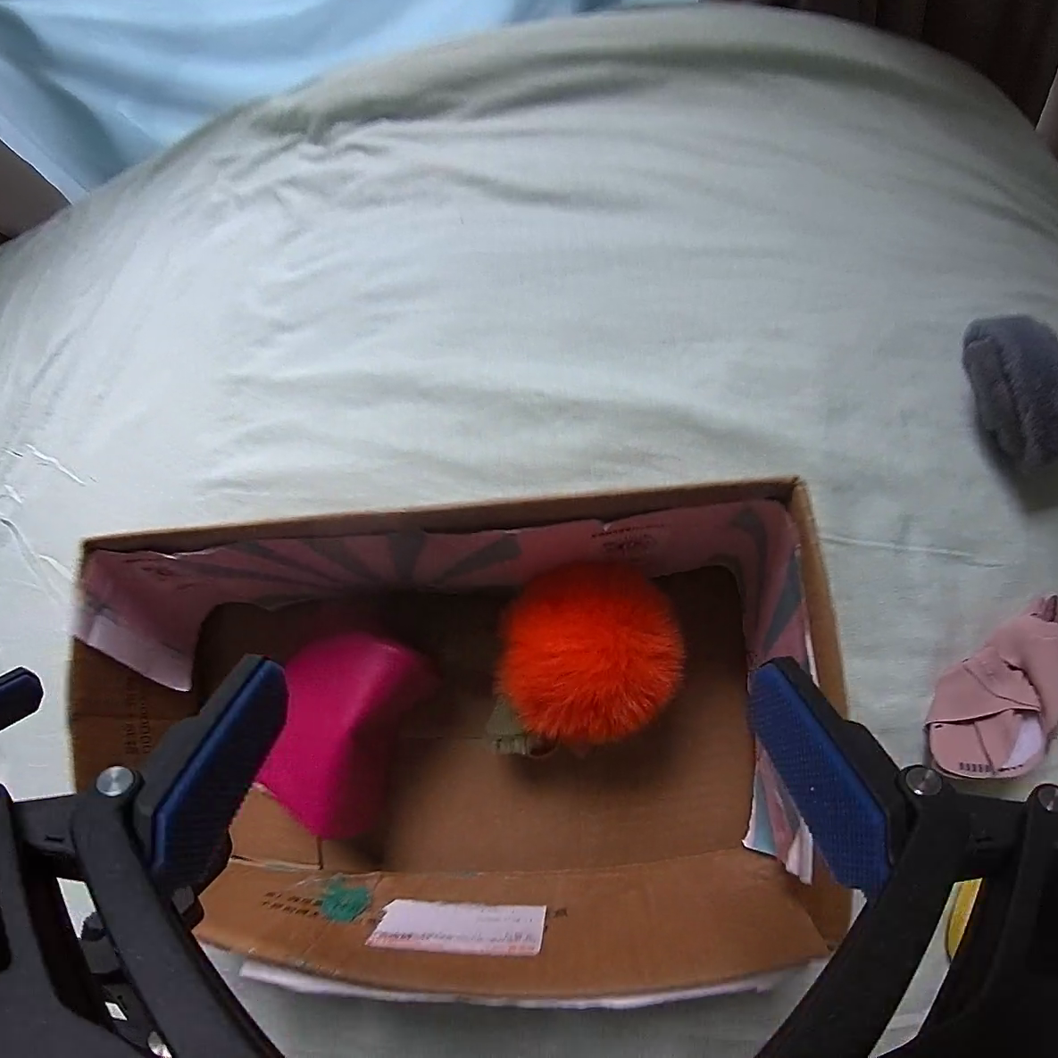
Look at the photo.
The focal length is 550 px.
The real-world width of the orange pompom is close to 67 mm.
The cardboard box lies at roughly 217 mm from the camera.
